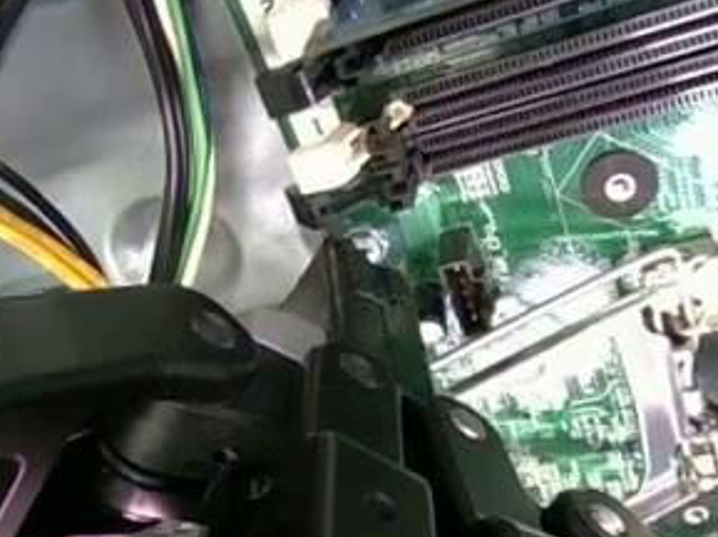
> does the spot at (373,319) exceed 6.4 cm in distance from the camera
Yes.
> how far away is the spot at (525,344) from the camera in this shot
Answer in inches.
7.2 in.
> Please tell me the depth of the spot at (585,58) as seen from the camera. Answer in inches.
5.9 in.
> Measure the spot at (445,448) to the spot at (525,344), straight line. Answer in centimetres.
6.6 cm.
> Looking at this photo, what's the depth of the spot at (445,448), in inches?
4.7 in.
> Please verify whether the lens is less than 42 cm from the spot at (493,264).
Yes.
